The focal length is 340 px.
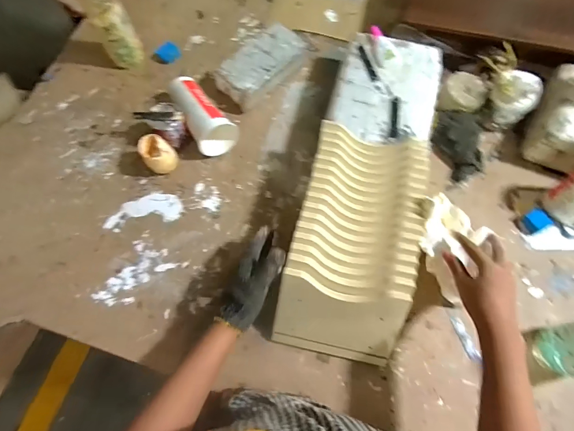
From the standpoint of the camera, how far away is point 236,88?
729 mm

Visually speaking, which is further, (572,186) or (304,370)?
(572,186)

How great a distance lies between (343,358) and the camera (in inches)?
22.19

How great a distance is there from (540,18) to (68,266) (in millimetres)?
1156

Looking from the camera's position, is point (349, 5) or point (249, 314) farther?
point (349, 5)

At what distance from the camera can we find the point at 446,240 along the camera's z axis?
571 mm

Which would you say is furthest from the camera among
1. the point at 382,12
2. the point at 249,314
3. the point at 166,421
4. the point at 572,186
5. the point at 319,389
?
the point at 382,12

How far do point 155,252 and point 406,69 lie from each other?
2.009 ft

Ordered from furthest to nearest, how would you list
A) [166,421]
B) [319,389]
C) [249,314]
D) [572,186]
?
[572,186], [319,389], [249,314], [166,421]

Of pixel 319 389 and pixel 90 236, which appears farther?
pixel 90 236

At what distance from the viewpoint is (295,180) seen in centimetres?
70.1

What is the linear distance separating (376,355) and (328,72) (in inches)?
24.53

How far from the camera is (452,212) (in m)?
0.60

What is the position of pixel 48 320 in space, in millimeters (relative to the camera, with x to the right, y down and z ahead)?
(-407, 178, 586)

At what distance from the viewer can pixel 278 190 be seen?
69.2 cm

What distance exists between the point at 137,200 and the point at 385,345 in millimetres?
529

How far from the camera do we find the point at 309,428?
33.7 centimetres

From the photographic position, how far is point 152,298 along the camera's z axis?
0.61m

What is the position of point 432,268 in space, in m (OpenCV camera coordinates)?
(0.236, 0.085, 0.556)

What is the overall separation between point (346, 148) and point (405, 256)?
21.2cm

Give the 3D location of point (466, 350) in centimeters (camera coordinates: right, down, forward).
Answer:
(30.9, 23.2, 59.3)

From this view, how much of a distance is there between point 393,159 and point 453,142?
0.20 meters

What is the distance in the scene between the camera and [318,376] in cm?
56.5
